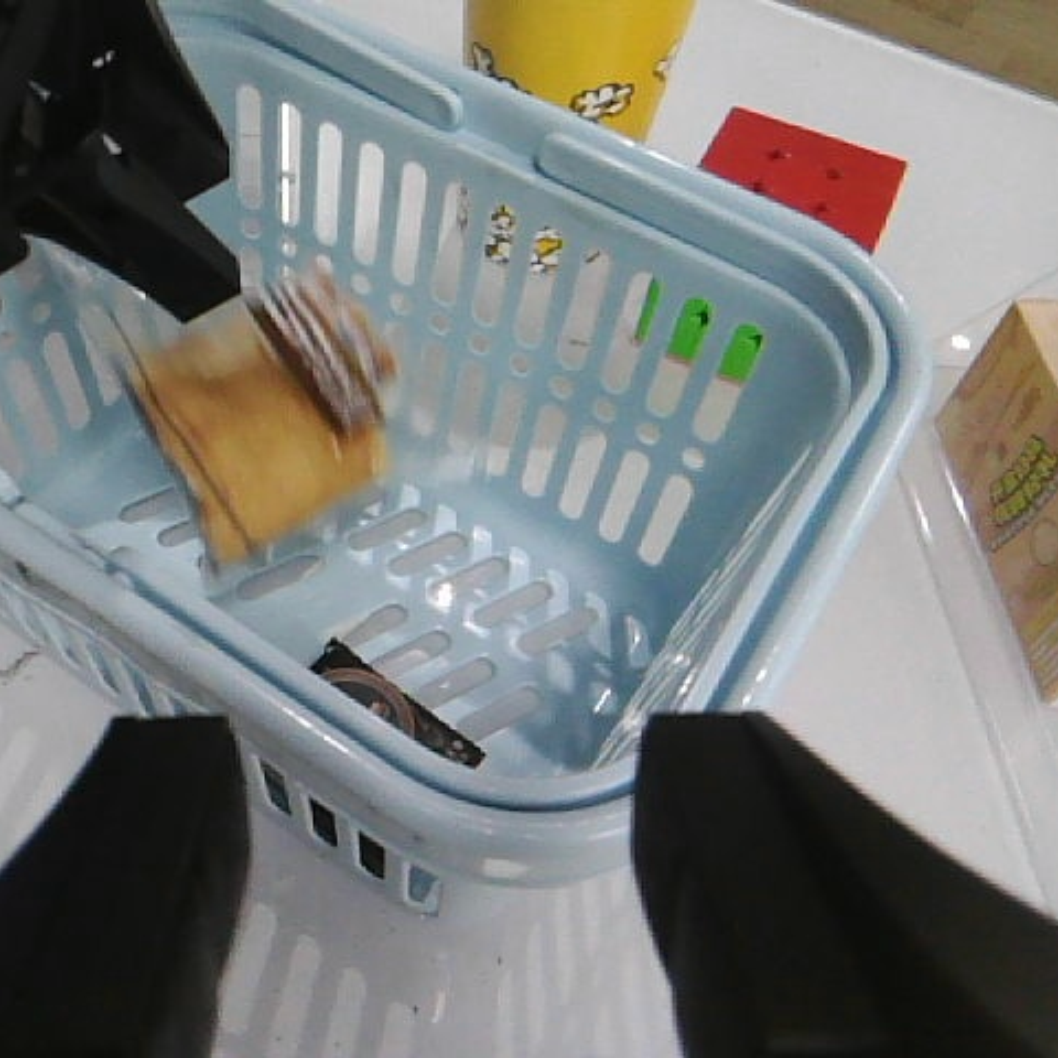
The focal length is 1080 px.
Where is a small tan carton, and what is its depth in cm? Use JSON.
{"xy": [1030, 424], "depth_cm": 46.4}
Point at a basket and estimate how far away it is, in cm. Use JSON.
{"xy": [657, 397], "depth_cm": 40.2}
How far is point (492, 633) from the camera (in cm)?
45.1
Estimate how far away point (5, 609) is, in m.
0.410
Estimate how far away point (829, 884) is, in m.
0.084
